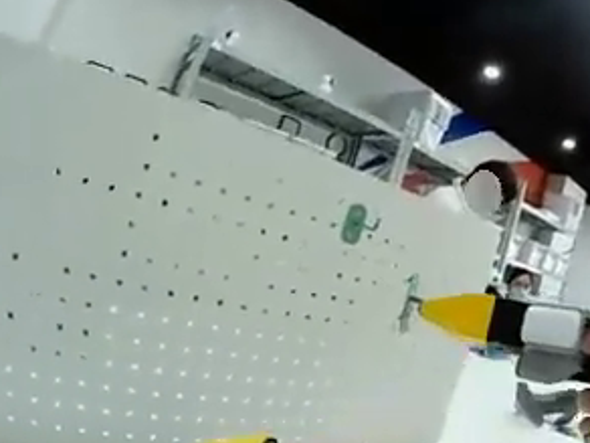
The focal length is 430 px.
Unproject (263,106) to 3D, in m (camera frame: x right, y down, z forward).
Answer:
(-0.247, -0.796, 2.936)

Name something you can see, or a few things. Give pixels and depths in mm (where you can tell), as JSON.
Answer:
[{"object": "small green hook assembly", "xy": [407, 312]}, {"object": "white perforated mounting plate", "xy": [152, 290], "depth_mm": 378}]

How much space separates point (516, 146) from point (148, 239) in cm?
499.7

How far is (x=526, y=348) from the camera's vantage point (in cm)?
19.7

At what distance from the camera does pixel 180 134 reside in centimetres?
37.2

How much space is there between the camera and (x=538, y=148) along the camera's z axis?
441.6 cm

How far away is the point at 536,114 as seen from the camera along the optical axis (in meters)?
3.794

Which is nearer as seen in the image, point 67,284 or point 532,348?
point 532,348

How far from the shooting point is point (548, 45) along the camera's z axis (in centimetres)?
270.3

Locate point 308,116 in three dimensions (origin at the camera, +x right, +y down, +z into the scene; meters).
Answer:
(0.074, -0.762, 3.075)

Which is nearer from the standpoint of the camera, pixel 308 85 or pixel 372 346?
pixel 372 346

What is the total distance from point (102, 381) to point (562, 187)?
17.053 ft

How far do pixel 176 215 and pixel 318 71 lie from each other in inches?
117.36

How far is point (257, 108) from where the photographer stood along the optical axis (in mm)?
2914

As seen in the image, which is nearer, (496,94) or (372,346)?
(372,346)

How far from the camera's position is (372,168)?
11.170 feet

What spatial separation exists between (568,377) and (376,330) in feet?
1.064

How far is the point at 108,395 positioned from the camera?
0.365 m
